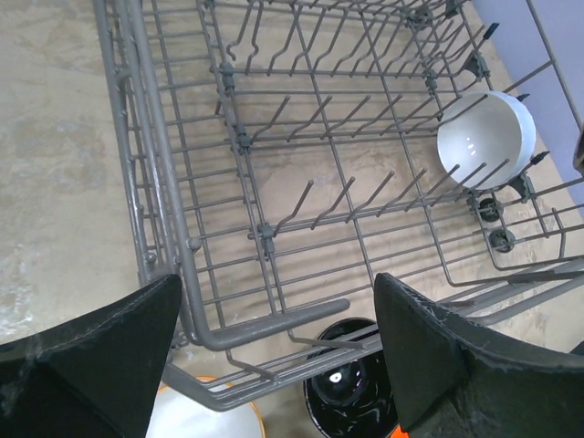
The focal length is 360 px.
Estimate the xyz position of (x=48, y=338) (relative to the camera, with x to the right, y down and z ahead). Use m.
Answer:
(-0.057, 0.027, 0.081)

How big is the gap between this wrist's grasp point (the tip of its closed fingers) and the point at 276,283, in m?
0.235

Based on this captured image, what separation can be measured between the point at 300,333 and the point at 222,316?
8.6 cm

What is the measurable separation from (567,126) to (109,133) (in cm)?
75.8

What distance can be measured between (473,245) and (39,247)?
0.520 metres

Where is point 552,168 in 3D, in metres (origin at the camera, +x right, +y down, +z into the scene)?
(0.470, -0.098, 0.644)

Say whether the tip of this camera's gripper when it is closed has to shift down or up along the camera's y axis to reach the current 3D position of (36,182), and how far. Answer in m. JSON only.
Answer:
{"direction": "up", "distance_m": 0.061}

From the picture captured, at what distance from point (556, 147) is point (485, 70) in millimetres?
303

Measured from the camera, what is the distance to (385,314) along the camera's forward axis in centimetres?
12.8

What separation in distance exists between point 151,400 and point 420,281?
39.7 cm

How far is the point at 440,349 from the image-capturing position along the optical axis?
8.2cm

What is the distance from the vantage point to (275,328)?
0.144 m

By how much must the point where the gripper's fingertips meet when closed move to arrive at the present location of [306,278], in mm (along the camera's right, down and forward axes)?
(19, 37, 242)

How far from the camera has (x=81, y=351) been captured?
0.254 feet

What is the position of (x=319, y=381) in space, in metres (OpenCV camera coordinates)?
(0.023, 0.157, 0.348)

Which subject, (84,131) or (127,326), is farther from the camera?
(84,131)

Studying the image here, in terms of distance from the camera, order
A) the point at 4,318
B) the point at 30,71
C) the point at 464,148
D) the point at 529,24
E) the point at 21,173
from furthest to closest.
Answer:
the point at 529,24 → the point at 464,148 → the point at 30,71 → the point at 21,173 → the point at 4,318

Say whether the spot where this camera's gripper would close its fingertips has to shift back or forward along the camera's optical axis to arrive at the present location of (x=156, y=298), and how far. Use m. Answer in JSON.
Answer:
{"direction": "back", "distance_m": 0.028}

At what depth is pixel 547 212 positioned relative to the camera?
600mm

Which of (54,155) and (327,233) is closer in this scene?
(54,155)

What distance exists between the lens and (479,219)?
49.0cm

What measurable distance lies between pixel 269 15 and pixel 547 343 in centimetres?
61.1

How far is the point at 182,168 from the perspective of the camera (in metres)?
0.375

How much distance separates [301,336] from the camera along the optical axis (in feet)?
1.229

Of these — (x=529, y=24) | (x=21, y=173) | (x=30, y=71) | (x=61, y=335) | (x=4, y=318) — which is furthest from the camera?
(x=529, y=24)

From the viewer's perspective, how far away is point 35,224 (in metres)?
0.310
